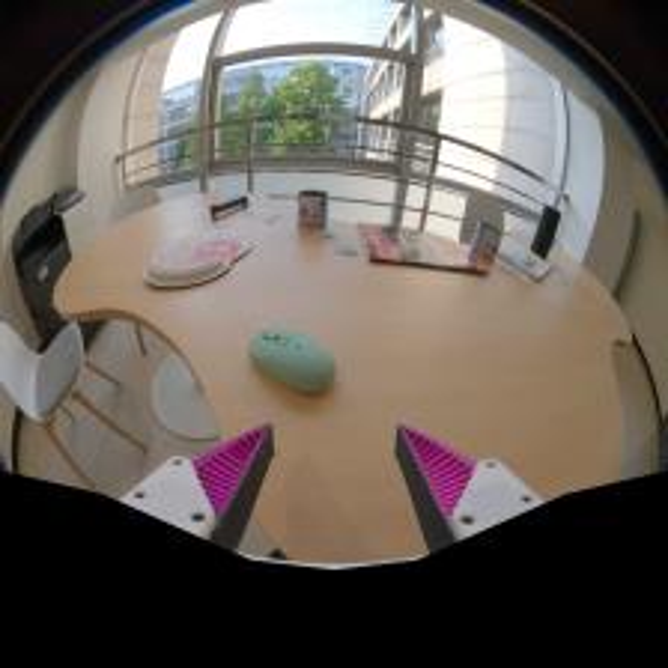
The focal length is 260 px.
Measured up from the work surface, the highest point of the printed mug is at 3 inches.
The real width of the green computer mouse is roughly 2 inches.
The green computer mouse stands 1 inch high.
